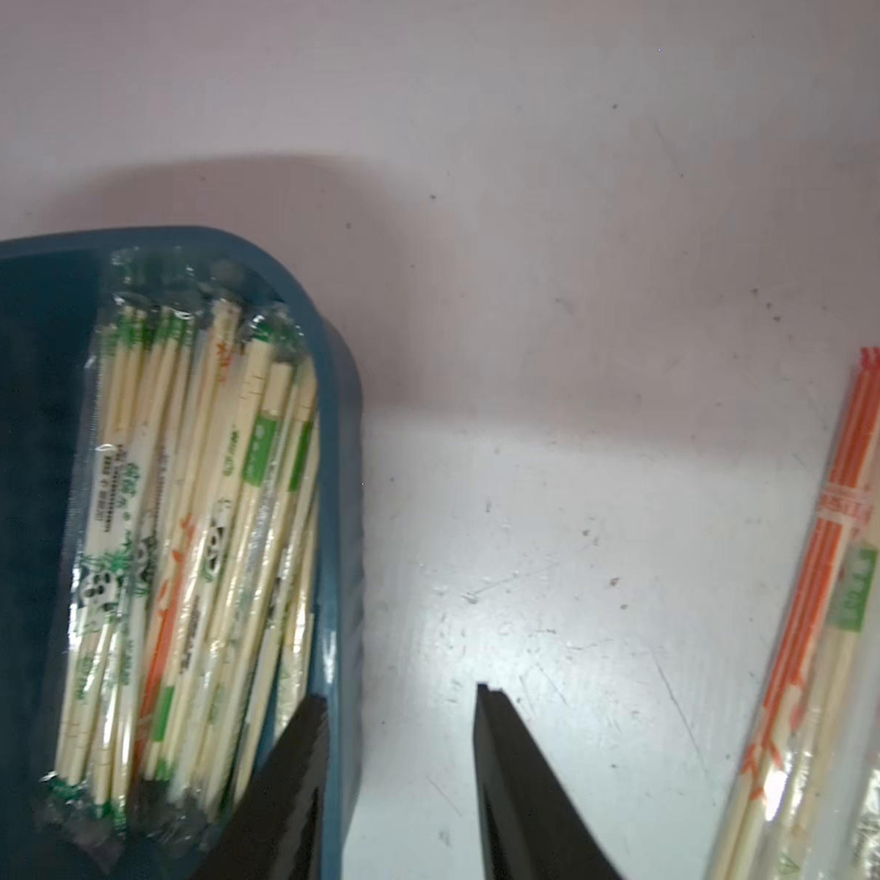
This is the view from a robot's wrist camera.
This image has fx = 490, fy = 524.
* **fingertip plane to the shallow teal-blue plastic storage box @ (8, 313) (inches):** 5.0
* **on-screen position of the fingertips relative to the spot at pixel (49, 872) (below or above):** above
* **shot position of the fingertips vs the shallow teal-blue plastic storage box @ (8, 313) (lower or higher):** lower
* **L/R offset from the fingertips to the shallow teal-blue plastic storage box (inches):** left: 6.2
